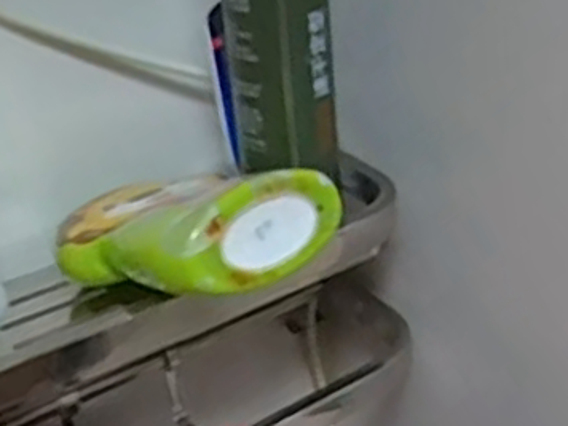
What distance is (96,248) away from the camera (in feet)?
1.54

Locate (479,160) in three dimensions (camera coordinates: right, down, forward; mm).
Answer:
(109, -29, 527)

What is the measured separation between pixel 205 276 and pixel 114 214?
0.11m

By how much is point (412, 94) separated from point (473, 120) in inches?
1.68

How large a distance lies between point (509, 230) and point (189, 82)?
0.650ft

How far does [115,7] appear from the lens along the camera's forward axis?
58.2 centimetres

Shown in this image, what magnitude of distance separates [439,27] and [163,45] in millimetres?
171

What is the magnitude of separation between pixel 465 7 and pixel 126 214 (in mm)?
201

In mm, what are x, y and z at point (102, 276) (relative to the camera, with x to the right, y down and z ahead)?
(-85, 30, 471)

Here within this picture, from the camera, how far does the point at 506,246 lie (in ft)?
1.76

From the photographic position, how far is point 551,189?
496 millimetres

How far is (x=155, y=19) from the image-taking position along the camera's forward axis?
1.915ft

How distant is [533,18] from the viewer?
45.4 cm

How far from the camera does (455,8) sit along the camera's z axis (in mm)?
496

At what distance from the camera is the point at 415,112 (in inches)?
21.54

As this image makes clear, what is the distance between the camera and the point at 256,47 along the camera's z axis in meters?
0.46

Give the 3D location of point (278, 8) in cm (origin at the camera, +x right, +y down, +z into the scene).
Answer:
(-0.2, -9.5, 45.0)

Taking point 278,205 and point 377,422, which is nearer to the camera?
point 278,205

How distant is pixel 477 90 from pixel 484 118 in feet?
0.05
